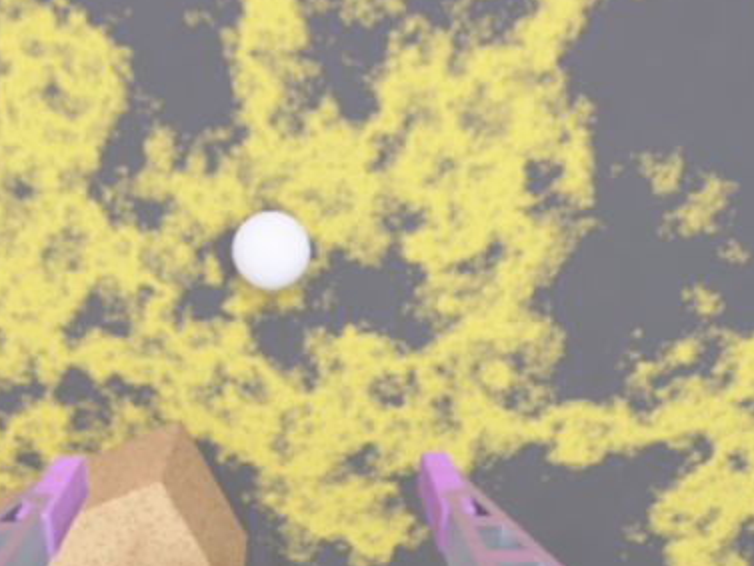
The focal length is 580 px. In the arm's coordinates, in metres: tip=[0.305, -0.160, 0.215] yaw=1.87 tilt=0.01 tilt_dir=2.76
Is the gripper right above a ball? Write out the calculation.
Ball: at (271, 251)
Spot straight below the gripper: (270, 257)
Offset right in the picture ≈ 0.000 m
Offset up in the picture ≈ 0.004 m
Picture right, in the arm's axes = (cos(yaw), sin(yaw)) = (cos(1.87), sin(1.87)) = (-0.295, 0.956)
Picture up, in the arm's axes = (-sin(yaw), cos(yaw)) = (-0.956, -0.295)
Move = offset right × picture right + offset up × picture up = 0.000 × (-0.295, 0.956) + 0.004 × (-0.956, -0.295) = (-0.004, -0.001) m
Goal = tip + move = (0.305, -0.160) + (-0.004, -0.001) = (0.301, -0.161) m
Distance to move = √((-0.004)² + (-0.001)²) = 0.004 m
Lined up (within 0.02 m)? 0.004 < 0.02, so yes
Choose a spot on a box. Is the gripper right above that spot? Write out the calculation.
Box: at (135, 559)
Spot straight below the gripper: (270, 257)
Offset right in the picture ≈ -0.105 m
Offset up in the picture ≈ -0.224 m
Picture right, in the arm's axes = (cos(yaw), sin(yaw)) = (cos(1.87), sin(1.87)) = (-0.295, 0.956)
Picture up, in the arm's axes = (-sin(yaw), cos(yaw)) = (-0.956, -0.295)
Move = offset right × picture right + offset up × picture up = -0.105 × (-0.295, 0.956) + (-0.224) × (-0.956, -0.295) = (0.245, -0.034) m
Goal = tip + move = (0.305, -0.160) + (0.245, -0.034) = (0.550, -0.194) m
Distance to move = √(0.245² + (-0.034)²) = 0.247 m
Lined up (within 0.02 m)? 0.247 ≥ 0.02, so no
